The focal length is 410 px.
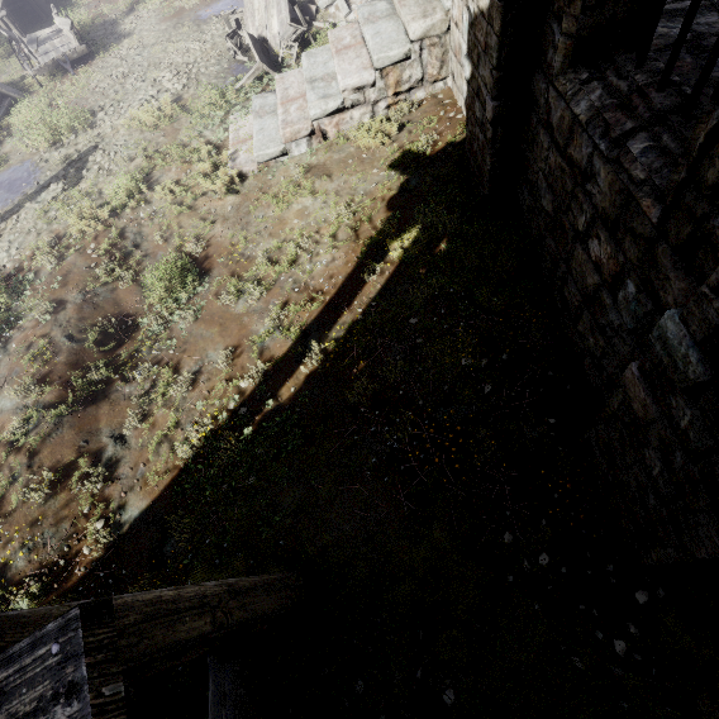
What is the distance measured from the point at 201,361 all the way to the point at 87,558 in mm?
3319

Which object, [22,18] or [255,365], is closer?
[255,365]

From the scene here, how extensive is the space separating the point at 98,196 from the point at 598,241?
428 inches

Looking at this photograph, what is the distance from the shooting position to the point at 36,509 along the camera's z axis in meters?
6.10

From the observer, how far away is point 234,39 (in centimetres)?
1166

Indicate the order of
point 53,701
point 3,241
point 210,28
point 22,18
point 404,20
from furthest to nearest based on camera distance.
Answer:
point 22,18 > point 210,28 > point 3,241 > point 404,20 > point 53,701

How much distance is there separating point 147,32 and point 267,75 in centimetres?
743

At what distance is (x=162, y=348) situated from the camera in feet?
25.3

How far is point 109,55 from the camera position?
549 inches

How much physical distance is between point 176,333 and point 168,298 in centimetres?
110

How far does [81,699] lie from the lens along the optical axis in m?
1.14

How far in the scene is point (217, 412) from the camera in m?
6.33

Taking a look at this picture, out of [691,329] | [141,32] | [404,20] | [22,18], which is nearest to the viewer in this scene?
[691,329]

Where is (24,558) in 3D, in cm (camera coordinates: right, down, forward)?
(-477, 283, 578)

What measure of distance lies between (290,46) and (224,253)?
704 centimetres

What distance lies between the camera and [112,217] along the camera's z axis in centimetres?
934

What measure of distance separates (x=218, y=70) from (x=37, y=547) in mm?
12617

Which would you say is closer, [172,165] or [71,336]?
[71,336]

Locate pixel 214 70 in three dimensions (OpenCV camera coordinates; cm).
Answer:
(-428, -852, 1172)

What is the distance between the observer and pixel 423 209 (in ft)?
22.6

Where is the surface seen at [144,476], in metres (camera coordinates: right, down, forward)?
(-3.33, 1.81, 6.29)

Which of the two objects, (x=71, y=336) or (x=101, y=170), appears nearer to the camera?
(x=71, y=336)

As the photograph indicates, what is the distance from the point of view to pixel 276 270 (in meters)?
7.61
